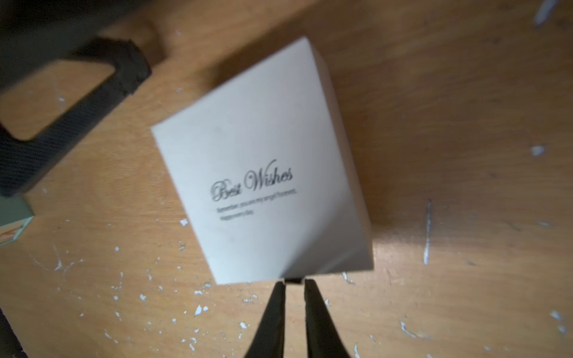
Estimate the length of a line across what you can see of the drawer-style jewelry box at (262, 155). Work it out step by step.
Real size ≈ 7.9 cm
Endpoints: (230, 79), (312, 274)
Size in the image = √((312 - 230)² + (274 - 79)²) = 212 px
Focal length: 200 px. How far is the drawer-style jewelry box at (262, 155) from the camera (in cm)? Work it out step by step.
Depth = focal length · real size / size in the image = 200 · 7.9 / 212 = 7.5 cm
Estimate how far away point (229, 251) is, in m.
0.094
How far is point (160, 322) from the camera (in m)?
0.204
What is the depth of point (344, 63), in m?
0.090
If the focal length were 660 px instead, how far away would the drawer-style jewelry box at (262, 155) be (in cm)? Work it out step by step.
Depth = focal length · real size / size in the image = 660 · 7.9 / 212 = 24.6 cm
